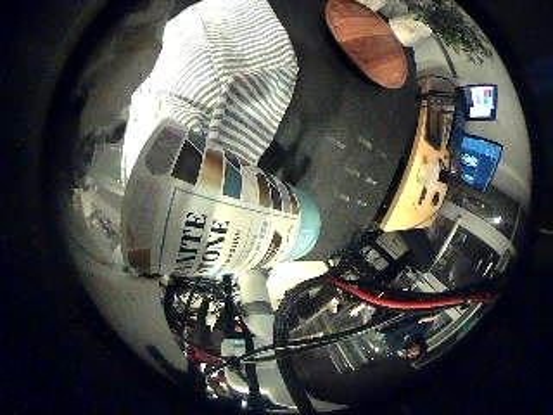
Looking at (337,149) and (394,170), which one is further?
(394,170)

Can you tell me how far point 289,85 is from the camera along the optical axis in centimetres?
17.8

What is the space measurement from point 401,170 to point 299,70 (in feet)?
2.87

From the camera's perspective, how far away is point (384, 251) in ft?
3.93

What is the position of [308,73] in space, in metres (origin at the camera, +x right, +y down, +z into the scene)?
(0.026, -0.184, 0.200)

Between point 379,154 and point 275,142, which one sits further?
point 379,154

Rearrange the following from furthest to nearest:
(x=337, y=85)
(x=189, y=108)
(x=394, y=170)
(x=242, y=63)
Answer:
1. (x=394, y=170)
2. (x=337, y=85)
3. (x=242, y=63)
4. (x=189, y=108)

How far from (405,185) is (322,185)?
0.39 metres

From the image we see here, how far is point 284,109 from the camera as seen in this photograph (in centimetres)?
19.1

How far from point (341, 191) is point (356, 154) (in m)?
0.09

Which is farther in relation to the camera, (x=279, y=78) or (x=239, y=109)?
(x=279, y=78)

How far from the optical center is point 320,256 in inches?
13.26

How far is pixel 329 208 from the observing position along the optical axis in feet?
0.96

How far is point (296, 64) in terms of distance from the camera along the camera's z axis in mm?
174

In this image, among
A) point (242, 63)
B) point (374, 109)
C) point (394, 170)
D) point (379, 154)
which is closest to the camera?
point (242, 63)

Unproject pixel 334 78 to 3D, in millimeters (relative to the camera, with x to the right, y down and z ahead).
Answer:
(80, -189, 214)

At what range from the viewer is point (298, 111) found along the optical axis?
0.708 ft

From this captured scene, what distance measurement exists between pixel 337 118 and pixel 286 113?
105 millimetres

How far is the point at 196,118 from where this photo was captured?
0.11 meters

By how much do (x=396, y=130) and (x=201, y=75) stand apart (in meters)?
0.46

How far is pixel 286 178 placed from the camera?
244 millimetres

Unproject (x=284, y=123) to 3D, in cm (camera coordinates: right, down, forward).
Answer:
(-1.7, -8.7, 21.5)

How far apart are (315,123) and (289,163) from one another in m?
0.09
